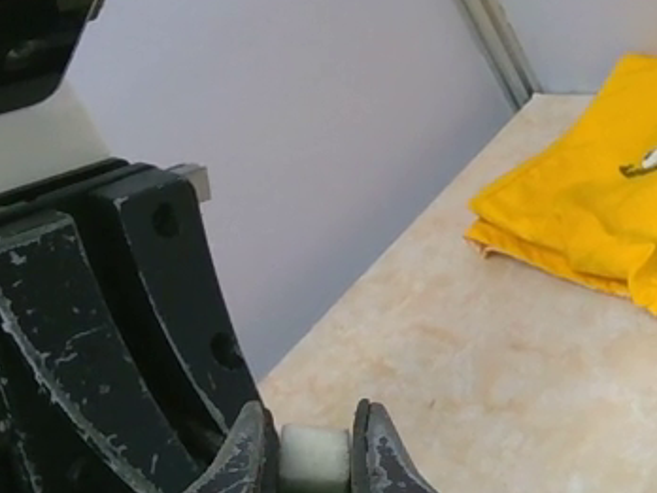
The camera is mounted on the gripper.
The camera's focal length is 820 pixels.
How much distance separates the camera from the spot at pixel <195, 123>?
78.9 cm
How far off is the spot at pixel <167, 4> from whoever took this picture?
76.0 cm
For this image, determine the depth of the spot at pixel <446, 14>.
91.6 cm
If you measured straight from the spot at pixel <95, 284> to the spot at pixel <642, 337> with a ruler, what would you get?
49.2 cm
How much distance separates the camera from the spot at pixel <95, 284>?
17.1 cm
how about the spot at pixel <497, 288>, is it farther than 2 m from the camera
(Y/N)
N
